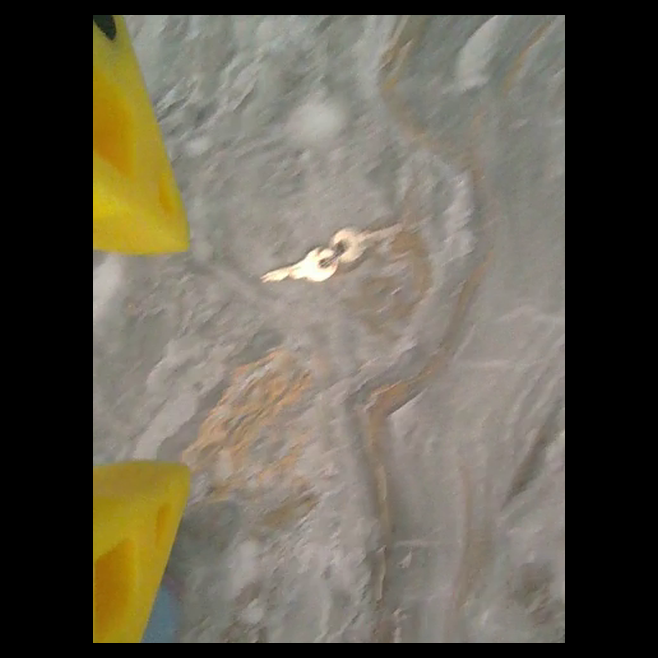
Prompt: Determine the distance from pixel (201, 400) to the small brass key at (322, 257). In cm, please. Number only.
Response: 8.5

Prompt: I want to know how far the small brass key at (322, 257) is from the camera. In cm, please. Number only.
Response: 21.5

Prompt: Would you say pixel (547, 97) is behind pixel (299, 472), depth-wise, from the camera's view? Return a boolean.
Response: false

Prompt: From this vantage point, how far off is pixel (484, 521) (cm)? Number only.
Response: 26.5

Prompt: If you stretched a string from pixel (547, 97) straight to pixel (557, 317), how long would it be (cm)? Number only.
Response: 9.6

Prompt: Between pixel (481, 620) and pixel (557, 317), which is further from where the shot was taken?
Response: pixel (481, 620)

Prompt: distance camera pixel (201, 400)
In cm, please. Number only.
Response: 22.9

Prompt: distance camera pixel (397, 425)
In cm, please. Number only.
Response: 24.2

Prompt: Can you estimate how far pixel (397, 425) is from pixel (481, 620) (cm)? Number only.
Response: 14.6

